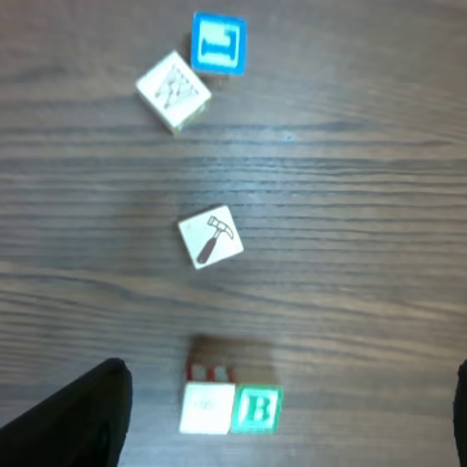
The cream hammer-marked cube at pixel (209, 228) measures 0.03 meters across.
